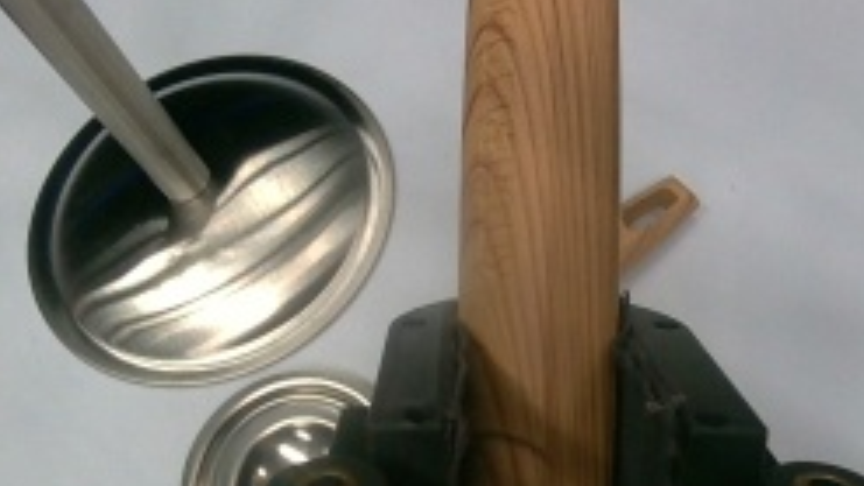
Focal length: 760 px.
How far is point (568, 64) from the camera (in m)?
0.097
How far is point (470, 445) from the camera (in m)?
0.096
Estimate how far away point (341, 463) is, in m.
0.076
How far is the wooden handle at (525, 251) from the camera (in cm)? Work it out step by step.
True size ≈ 2.0 cm
Edge pixels: (463, 251), (617, 251)
Size in the image = 617 - 463 = 154 px
Distance = focal length × true size / size in the image = 760 × 2.0 / 154 = 9.9 cm
